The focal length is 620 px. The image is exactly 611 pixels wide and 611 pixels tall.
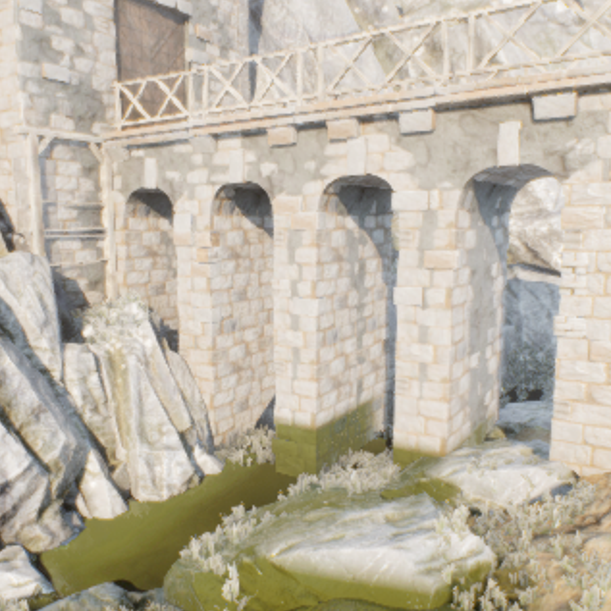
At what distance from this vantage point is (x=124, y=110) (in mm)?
17229

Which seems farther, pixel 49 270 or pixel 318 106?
pixel 49 270

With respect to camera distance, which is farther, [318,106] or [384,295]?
[384,295]

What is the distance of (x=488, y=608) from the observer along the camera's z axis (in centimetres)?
768

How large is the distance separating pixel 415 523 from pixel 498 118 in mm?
7081

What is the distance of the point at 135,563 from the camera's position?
10.9 meters

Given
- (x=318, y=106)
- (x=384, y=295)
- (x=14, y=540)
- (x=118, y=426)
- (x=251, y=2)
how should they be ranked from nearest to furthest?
(x=14, y=540)
(x=318, y=106)
(x=118, y=426)
(x=384, y=295)
(x=251, y=2)

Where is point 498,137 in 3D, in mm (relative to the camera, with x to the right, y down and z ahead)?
(3354, -2929, 11268)

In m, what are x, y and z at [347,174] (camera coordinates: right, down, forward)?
(0.82, -2.65, 12.82)

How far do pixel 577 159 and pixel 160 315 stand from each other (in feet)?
38.2

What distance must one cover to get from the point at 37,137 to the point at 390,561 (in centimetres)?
1230

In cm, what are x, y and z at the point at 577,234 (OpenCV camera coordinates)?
(455, -118, 1084)

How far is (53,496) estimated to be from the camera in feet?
38.1

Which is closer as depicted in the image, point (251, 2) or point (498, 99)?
point (498, 99)

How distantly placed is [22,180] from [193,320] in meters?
5.37

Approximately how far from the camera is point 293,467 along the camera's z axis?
1442 centimetres

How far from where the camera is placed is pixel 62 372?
534 inches

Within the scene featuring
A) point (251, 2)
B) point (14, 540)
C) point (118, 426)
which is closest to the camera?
point (14, 540)

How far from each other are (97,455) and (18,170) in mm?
7190

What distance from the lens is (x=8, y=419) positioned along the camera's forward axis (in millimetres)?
11378

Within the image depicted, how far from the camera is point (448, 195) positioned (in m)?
11.9

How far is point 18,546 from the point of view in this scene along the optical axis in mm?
10732

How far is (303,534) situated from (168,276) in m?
10.8
